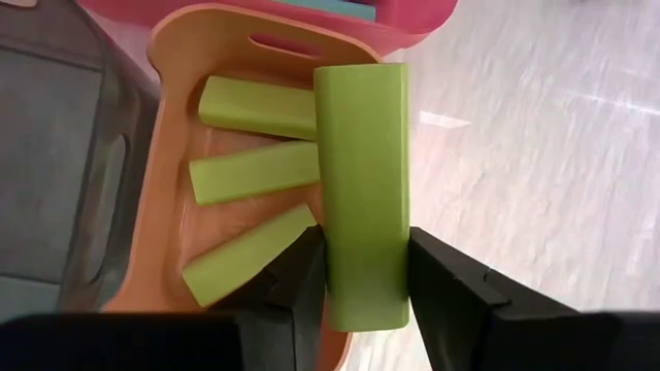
Suppose another picture is butted against this photo's left edge. Is the small tan tray seen at column 165, row 155 nearer that shared border than the opposite edge? Return JSON. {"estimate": "yes"}
If the left and right halves of the photo were swapped, would the part of the small tan tray seen at column 165, row 155 end up in the right half? Return JSON. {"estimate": "yes"}
